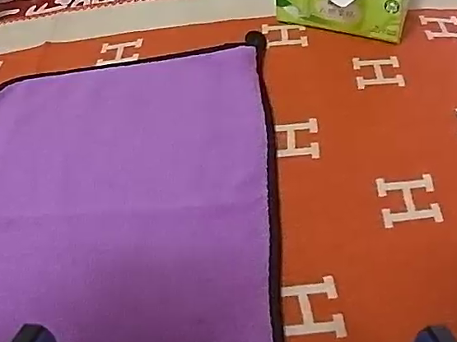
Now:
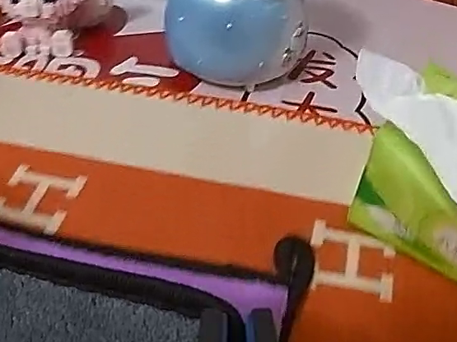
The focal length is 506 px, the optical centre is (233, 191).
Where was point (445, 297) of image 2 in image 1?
[335, 39]
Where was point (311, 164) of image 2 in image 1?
[254, 4]
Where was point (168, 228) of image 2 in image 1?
[192, 45]
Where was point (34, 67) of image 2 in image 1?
[84, 4]
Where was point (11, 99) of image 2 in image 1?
[80, 20]
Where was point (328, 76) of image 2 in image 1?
out of view
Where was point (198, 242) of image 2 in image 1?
[208, 45]
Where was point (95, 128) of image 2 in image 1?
[136, 19]
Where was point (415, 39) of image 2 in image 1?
out of view
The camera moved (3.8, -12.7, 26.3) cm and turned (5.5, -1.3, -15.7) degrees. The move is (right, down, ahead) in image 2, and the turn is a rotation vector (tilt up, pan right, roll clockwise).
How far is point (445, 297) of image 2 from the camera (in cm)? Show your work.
Match in image 1: (335, 39)
Lens distortion: too large to triangulate
Depth by eye ≈ 24.0 cm
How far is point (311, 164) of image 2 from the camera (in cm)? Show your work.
Match in image 1: (254, 4)
Lens distortion: too large to triangulate
Depth by eye ≈ 30.0 cm
